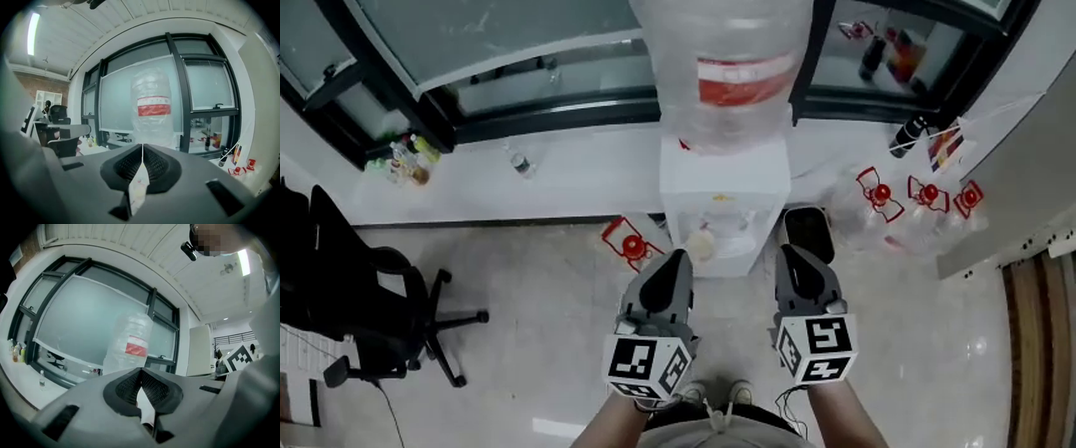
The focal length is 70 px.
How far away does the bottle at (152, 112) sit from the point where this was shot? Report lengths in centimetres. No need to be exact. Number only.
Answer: 32
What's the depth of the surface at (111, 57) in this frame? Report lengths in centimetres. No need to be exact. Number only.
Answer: 129
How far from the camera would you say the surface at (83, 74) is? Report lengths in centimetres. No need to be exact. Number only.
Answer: 162
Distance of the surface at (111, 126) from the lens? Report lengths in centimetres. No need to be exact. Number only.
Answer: 122
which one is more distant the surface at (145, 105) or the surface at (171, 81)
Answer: surface at (171, 81)
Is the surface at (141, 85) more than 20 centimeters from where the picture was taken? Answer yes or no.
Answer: Yes
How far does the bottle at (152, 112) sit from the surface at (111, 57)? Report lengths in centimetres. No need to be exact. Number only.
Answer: 185
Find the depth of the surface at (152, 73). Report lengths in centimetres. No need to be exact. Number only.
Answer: 33
